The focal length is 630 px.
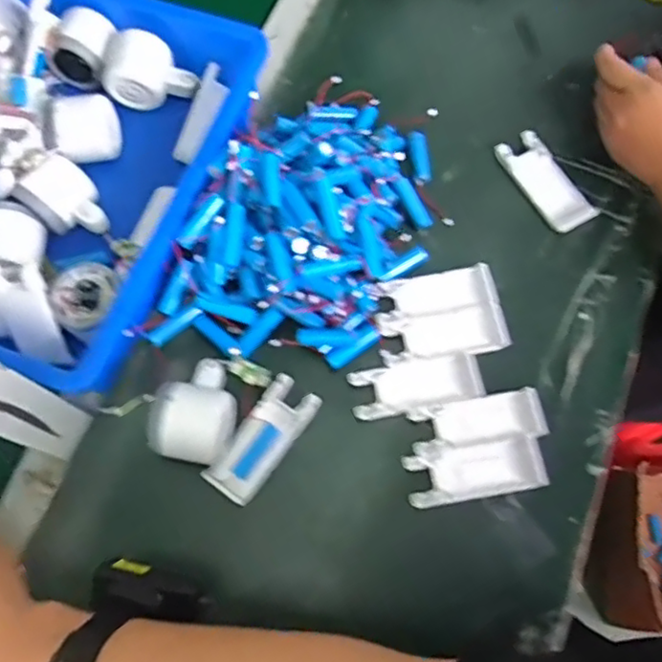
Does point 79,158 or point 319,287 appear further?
point 79,158

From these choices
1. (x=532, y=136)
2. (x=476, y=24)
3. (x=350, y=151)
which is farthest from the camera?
(x=476, y=24)

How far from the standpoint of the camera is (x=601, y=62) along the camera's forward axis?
558mm

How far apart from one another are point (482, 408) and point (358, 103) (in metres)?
0.326

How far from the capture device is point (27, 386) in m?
0.426

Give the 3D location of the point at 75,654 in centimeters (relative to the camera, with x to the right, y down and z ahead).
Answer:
(-14.8, 18.7, 36.7)

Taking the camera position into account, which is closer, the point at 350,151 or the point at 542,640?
the point at 542,640

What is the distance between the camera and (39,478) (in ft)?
1.695

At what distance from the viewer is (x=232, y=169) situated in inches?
20.70

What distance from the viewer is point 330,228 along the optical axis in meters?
0.506

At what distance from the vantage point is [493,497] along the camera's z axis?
50.5cm

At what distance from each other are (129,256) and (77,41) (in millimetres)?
221

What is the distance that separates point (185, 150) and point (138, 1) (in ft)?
0.515

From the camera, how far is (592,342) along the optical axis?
549mm

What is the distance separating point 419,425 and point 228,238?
220 mm

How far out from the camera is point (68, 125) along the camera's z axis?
0.568 meters

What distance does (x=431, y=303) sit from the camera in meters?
0.571

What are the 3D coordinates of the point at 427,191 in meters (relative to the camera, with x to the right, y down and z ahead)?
(0.092, -0.134, 0.610)

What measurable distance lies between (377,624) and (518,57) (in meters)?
0.593

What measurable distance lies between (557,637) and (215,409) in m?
0.310

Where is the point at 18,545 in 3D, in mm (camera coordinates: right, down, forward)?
(-244, 168, 495)

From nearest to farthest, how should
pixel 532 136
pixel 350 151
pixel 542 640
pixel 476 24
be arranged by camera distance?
pixel 542 640 < pixel 350 151 < pixel 532 136 < pixel 476 24

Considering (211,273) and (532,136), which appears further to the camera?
(532,136)
